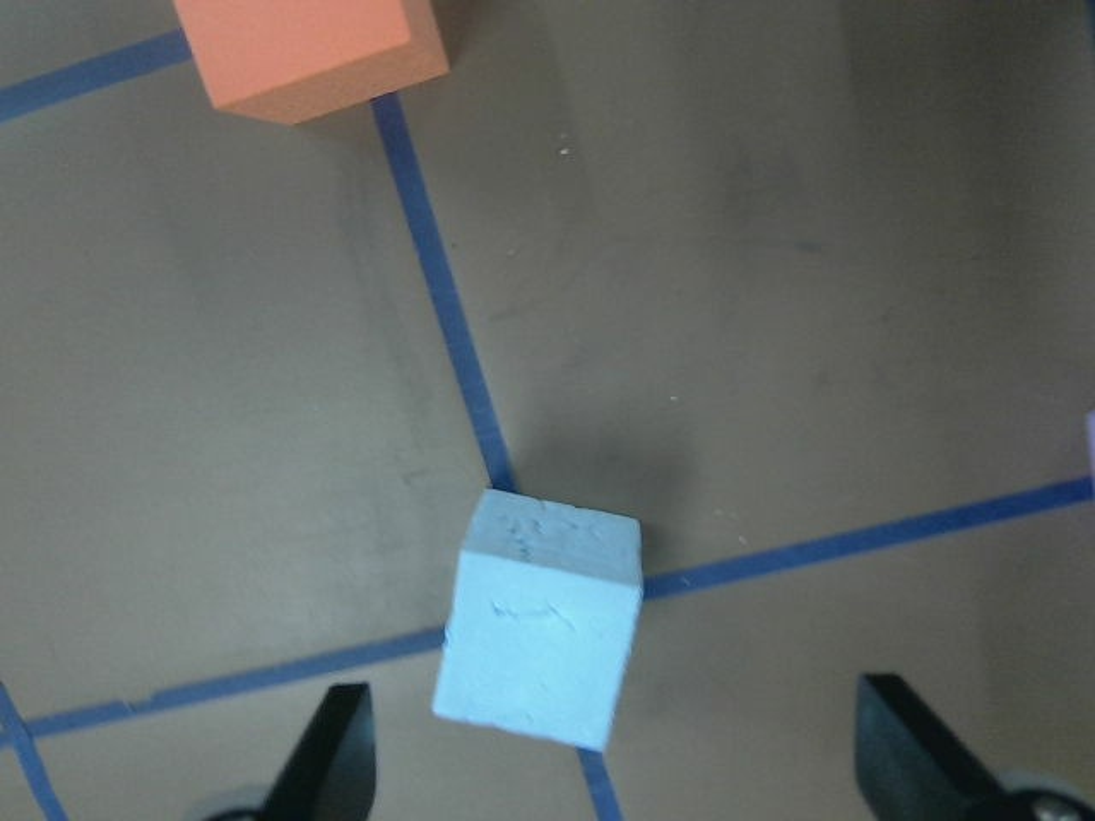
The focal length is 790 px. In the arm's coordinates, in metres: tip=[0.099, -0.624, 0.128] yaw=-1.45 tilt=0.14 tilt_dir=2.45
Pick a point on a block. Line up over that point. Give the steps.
Block: pixel (550, 573)
Spot straight below the gripper: (622, 502)
Gap right in the picture ~ -0.021 m
Gap up in the picture ~ -0.008 m
Picture right, in the arm's axes = (cos(yaw), sin(yaw)) = (cos(-1.45), sin(-1.45)) = (0.121, -0.993)
Picture up, in the arm's axes = (-sin(yaw), cos(yaw)) = (0.993, 0.121)
Move = gap right * picture right + gap up * picture up = -0.021 * (0.121, -0.993) + (-0.008) * (0.993, 0.121) = (-0.010, 0.020) m
Goal = tip + move = (0.099, -0.624) + (-0.010, 0.020) = (0.089, -0.604) m
Distance to move = sqrt((-0.010)**2 + 0.020**2) = 0.022 m
Lined up to begin with (within 0.02 m)? 0.022 >= 0.02, so no
